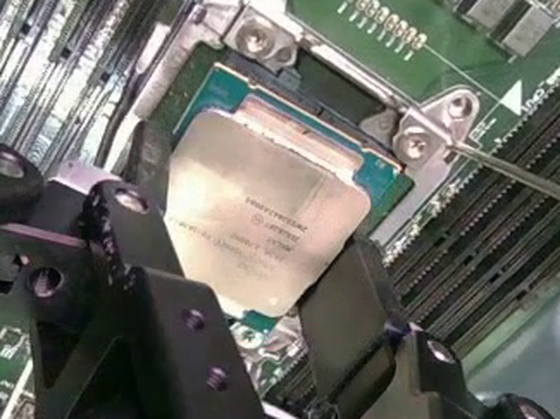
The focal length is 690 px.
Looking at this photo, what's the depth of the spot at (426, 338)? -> About 13.0 centimetres
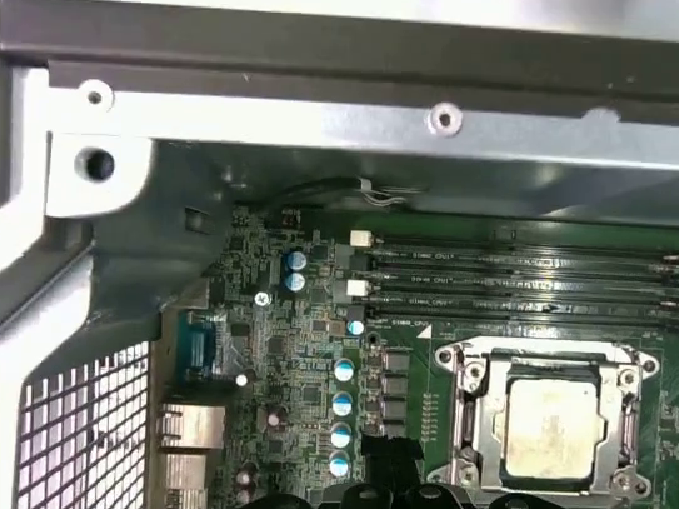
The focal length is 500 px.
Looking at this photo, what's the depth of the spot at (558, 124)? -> About 7.2 centimetres
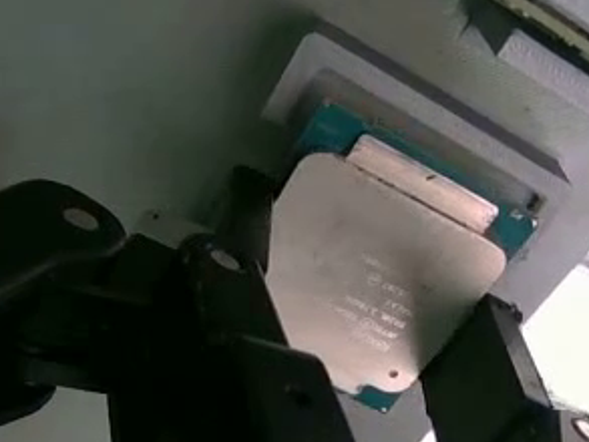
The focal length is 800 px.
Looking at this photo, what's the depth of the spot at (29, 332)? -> About 10.2 centimetres
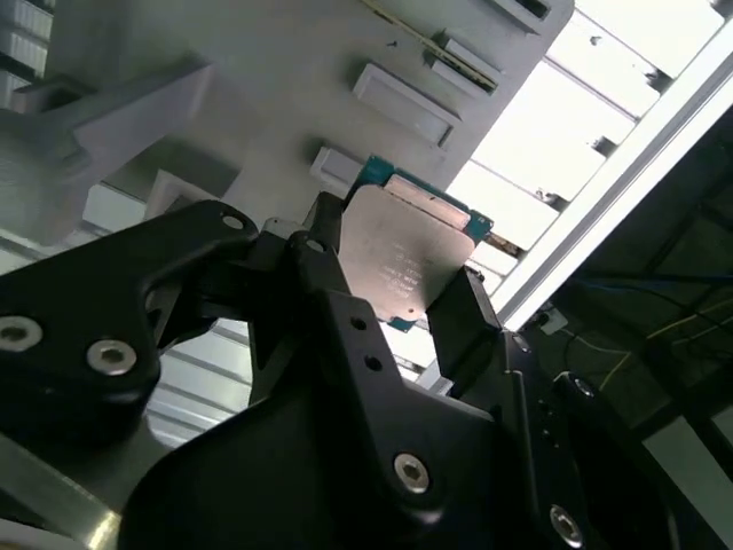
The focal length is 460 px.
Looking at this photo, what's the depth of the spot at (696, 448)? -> About 144.2 centimetres
